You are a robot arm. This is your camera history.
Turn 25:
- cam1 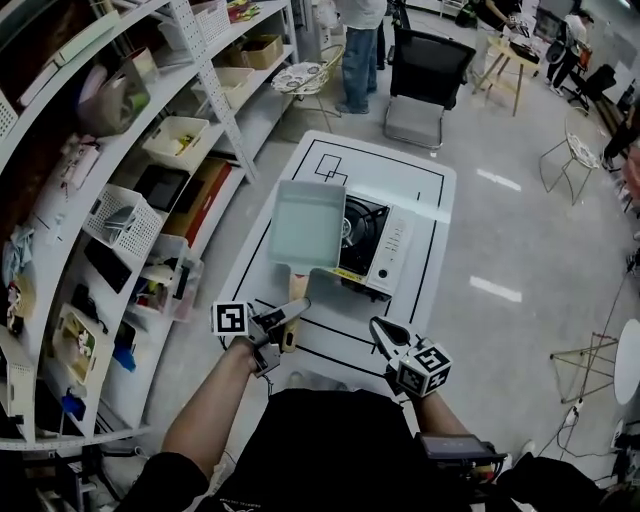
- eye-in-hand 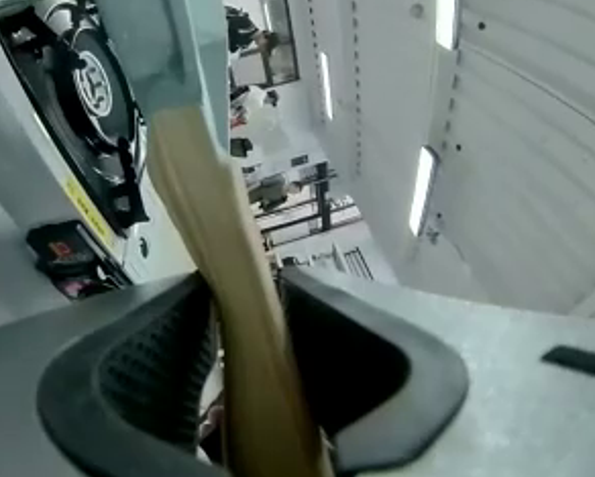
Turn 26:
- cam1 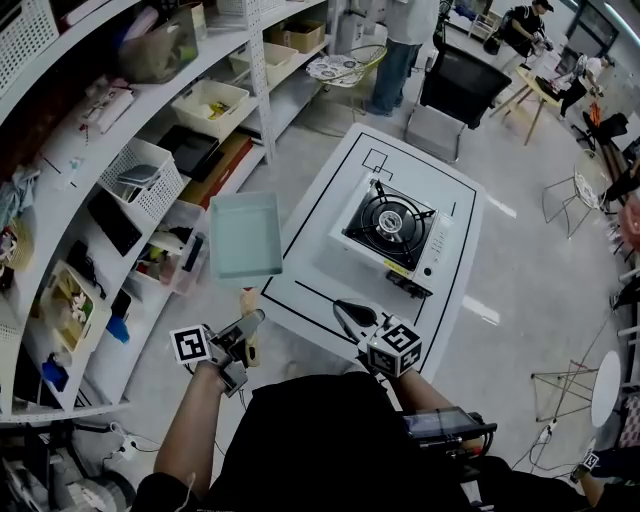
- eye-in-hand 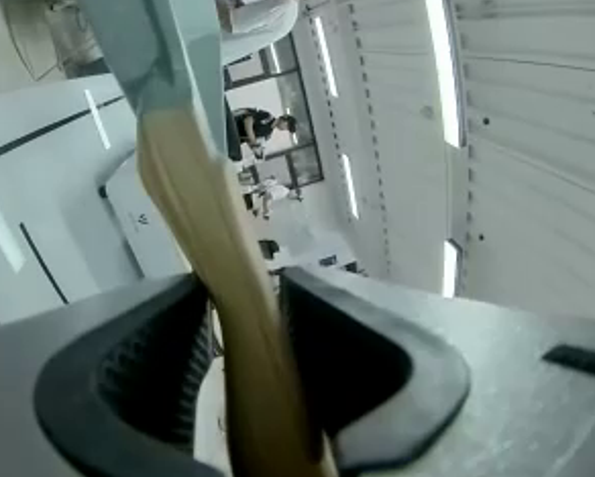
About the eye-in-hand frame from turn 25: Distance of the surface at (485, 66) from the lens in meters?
2.0

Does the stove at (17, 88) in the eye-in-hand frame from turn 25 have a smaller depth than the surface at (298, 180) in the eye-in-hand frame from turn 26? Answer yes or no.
yes

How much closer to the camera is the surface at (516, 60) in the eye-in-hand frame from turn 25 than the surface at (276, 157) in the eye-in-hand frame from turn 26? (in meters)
3.0

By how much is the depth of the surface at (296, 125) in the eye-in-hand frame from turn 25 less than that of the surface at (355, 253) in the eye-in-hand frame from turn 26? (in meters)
0.8

